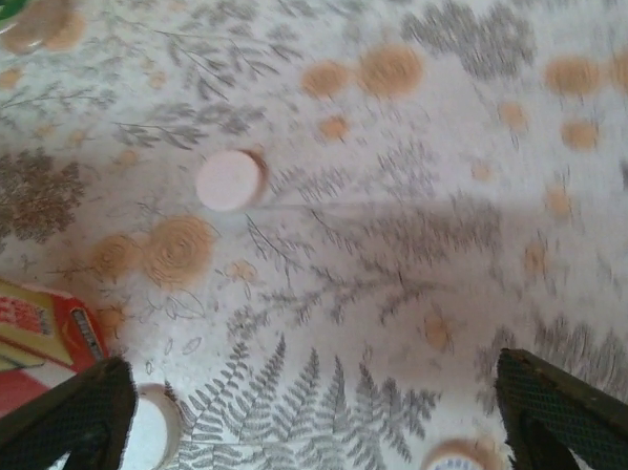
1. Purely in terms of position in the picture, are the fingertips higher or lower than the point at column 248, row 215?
lower
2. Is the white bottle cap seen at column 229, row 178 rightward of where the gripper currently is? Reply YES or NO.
NO
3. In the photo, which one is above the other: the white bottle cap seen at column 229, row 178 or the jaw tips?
the white bottle cap seen at column 229, row 178
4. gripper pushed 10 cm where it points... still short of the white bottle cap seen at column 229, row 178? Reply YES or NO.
YES
